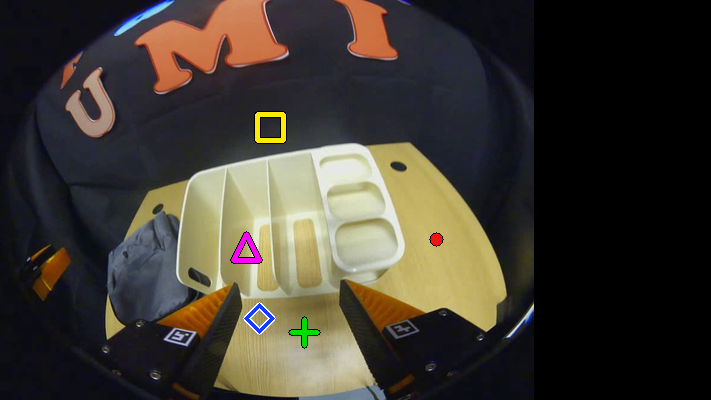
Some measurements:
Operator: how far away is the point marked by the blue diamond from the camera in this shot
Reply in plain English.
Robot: Roughly 30.5 centimetres from the viewpoint.
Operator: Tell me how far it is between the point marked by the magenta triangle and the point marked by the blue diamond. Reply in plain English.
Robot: About 17.3 centimetres.
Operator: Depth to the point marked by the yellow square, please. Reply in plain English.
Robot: Maybe 55.0 centimetres.
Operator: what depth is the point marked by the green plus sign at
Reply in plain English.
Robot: 25.9 centimetres or so.
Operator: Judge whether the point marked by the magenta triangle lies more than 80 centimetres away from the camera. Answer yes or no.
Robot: No
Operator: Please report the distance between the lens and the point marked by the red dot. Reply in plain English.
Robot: About 28.2 centimetres.
